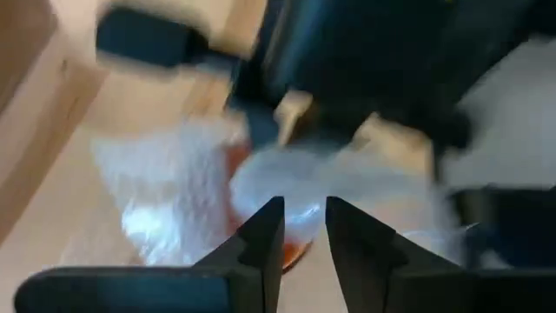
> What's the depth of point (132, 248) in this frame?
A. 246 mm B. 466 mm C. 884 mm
A
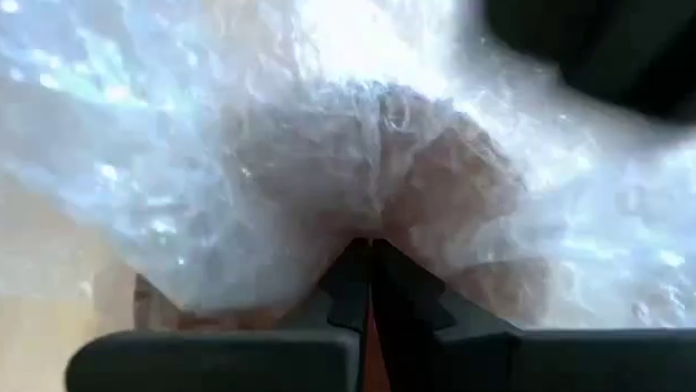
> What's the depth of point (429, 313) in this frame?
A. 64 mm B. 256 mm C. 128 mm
A
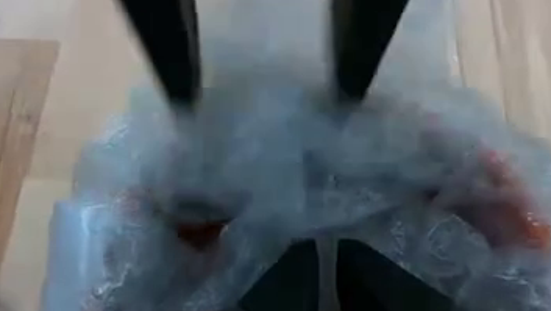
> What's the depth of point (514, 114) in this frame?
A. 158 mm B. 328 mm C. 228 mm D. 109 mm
C
